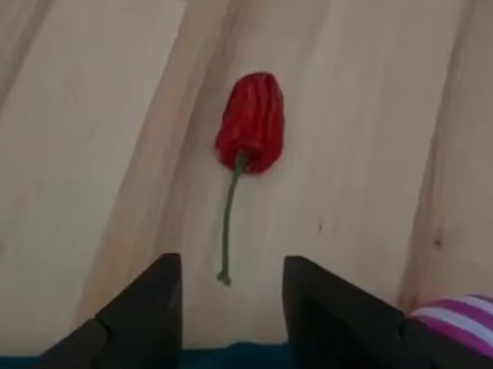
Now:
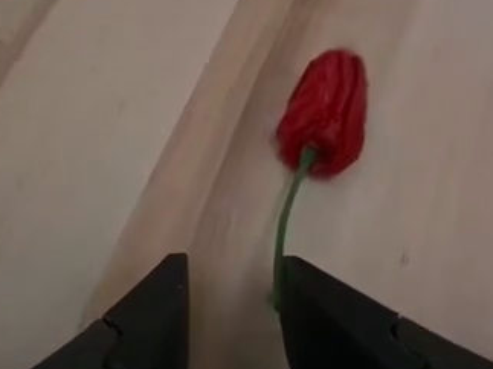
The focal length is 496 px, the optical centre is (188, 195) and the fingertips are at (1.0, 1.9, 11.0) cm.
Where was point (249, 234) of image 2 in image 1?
[202, 224]
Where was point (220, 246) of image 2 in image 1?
[180, 233]
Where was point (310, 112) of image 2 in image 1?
[238, 127]
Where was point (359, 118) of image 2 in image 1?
[277, 128]
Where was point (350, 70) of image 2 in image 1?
[265, 91]
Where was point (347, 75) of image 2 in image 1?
[263, 95]
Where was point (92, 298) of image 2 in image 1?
[86, 282]
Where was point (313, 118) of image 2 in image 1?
[241, 131]
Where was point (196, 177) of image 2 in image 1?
[156, 183]
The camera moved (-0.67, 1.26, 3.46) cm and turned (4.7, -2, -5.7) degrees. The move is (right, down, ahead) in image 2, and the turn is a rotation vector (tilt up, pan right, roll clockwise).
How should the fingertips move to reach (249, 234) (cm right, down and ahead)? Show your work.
Match in image 1: (202, 224)
Lens distortion: small
Without the rotation = (202, 224) rotated by (-4.7, 2, 5.7) degrees = (215, 267)
Disparity in x = 215 - 249 = -34 px
Pixels from centre = 215 - 188 = 27 px
Depth = (focal length * move right - pixels from centre * move ahead) / disparity = (496 * (-0.67) - 27 * 3.46) / (-34) = (-332.32 - 93.42) / (-34) = -425.74 / (-34) = 12.5 cm
Right of the camera = (x - centre x) * depth / focal length = (249 - 188) * 12.5 / 496 = 1.5 cm
Down from the camera = (y - centre y) * depth / focal length = (234 - 195) * 12.5 / 496 = 1.0 cm
Offset = (right, down, depth) - fingertips = (1.5, 1.0, 12.5) - (1.0, 1.9, 11.0) = (0.5, -0.9, 1.5) cm
If I closed now, would that point be between the fingertips? no
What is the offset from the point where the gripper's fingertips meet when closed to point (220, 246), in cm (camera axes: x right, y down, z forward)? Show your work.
Match in image 1: (180, 233)
Lens distortion: small
Without the rotation = (180, 233) rotated by (-4.7, 2, 5.7) degrees = (191, 274)
Disparity in x = 191 - 220 = -29 px
Pixels from centre = 191 - 188 = 3 px
Depth = (focal length * move right - pixels from centre * move ahead) / disparity = (496 * (-0.67) - 3 * 3.46) / (-29) = (-332.32 - 10.38) / (-29) = -342.7 / (-29) = 11.8 cm
Right of the camera = (x - centre x) * depth / focal length = (220 - 188) * 11.8 / 496 = 0.8 cm
Down from the camera = (y - centre y) * depth / focal length = (246 - 195) * 11.8 / 496 = 1.2 cm
Offset = (right, down, depth) - fingertips = (0.8, 1.2, 11.8) - (1.0, 1.9, 11.0) = (-0.2, -0.7, 0.8) cm
If I closed now, would that point be between the fingertips? maybe
